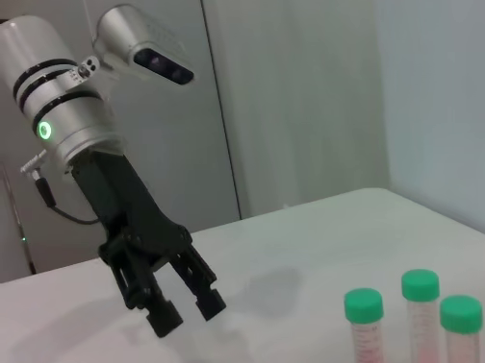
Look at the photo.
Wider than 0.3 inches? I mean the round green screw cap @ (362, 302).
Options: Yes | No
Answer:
Yes
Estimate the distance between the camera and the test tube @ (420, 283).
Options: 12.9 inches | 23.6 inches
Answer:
12.9 inches
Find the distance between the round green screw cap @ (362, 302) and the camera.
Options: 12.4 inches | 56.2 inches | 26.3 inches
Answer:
12.4 inches
